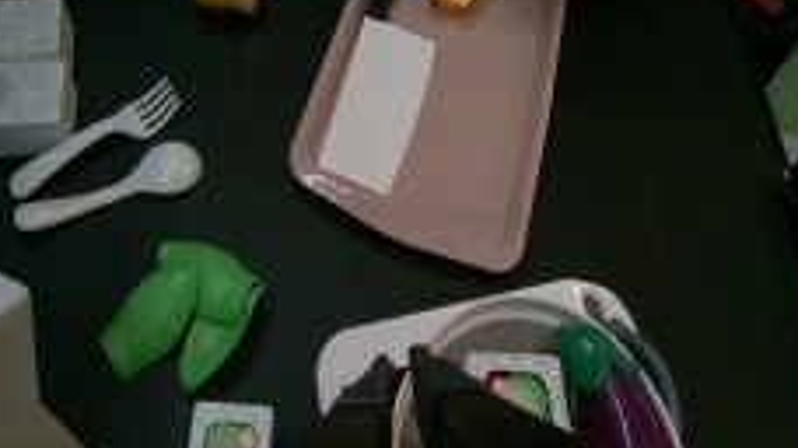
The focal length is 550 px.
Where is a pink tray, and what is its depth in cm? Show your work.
Position in the image: (467, 176)
Opposite edges: (329, 47), (544, 130)
Apparent size = √((544 - 329)² + (130 - 47)²) = 230 px
Actual size ≈ 16.4 cm
Depth = focal length × actual size / apparent size = 550 × 16.4 / 230 = 39.2 cm
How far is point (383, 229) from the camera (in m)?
0.363
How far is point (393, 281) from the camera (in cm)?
36.1
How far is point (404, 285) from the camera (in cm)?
36.1
